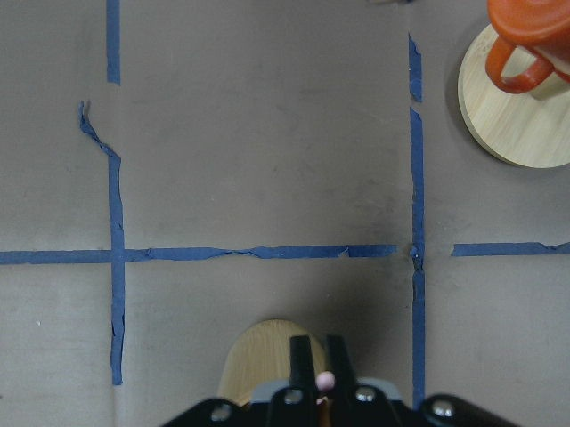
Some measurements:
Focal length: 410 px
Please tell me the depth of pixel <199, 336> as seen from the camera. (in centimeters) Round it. About 32 centimeters.
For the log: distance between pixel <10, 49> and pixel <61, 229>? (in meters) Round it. About 0.15 meters.
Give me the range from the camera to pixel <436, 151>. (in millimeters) About 330 millimeters.
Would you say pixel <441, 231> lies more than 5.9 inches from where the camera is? Yes.
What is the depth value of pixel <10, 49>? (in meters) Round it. About 0.32 meters.
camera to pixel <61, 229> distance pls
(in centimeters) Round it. About 32 centimeters.
